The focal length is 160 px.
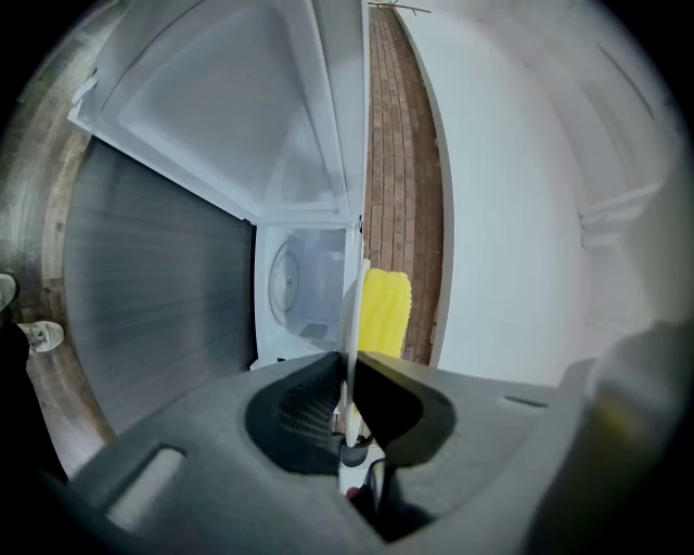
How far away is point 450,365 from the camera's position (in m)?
0.678

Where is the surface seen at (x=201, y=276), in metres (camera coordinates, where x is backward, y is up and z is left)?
(-0.216, -0.004, 0.239)

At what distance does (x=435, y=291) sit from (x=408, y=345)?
1.067 ft

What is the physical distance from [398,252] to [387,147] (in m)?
0.590

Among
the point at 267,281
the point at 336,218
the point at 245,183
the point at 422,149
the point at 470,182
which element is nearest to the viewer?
the point at 245,183

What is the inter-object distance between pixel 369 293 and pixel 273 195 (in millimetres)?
207

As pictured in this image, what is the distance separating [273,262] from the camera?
366 mm

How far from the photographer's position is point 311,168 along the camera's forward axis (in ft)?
0.520

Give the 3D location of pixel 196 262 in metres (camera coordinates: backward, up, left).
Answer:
(-0.206, 0.019, 0.239)

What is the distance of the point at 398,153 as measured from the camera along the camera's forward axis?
75.4cm

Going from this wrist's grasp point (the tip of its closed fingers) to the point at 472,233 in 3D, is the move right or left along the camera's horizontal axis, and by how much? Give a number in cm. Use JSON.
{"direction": "right", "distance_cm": 56.7}

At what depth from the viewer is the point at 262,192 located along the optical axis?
21.0cm

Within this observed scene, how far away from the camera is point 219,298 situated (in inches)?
10.22

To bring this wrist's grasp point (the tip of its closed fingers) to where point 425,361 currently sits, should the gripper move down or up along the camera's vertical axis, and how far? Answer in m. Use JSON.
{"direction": "down", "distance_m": 0.439}

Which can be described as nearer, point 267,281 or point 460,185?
point 267,281

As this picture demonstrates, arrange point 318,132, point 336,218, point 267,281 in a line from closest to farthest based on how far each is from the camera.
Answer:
point 318,132 → point 336,218 → point 267,281

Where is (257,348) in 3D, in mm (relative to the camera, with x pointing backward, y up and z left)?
(-356, -183, 222)

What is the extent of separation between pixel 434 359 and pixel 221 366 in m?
0.881

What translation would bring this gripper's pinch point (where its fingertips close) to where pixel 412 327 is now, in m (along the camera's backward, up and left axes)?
(-0.697, -0.228, -0.339)

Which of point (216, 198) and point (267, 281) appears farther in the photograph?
point (267, 281)

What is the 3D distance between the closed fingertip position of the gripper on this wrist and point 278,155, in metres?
0.192

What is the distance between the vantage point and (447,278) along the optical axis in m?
0.693

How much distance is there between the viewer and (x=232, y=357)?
11.19 inches

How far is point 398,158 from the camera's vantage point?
0.756 meters

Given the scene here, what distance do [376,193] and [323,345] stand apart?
74.2 centimetres

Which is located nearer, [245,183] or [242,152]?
[242,152]

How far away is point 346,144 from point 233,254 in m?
0.295
